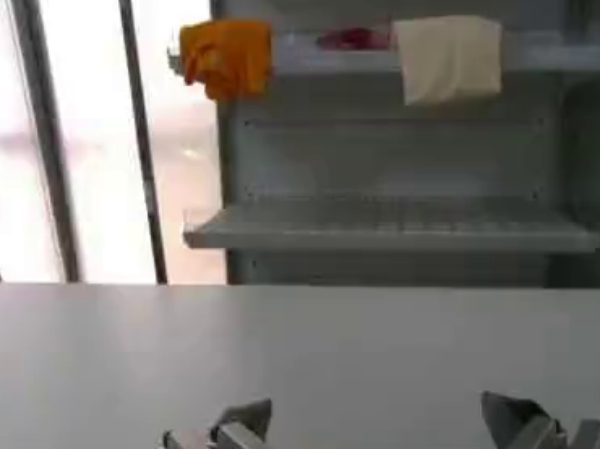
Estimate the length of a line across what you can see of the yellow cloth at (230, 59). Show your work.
Actual span ≈ 18.0 cm
Edge pixels: (182, 59), (270, 59)
Span in the image = 270 − 182 = 88 px
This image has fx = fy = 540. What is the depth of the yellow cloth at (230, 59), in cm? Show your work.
Distance from the camera = focal length × actual span ÷ span in the image = 540 × 18.0 ÷ 88 = 110.5 cm
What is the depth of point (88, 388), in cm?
41.3
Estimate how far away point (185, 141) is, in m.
1.714
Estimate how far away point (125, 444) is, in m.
0.344
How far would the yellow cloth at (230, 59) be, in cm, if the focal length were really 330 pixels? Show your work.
Distance from the camera = focal length × actual span ÷ span in the image = 330 × 18.0 ÷ 88 = 67.5 cm
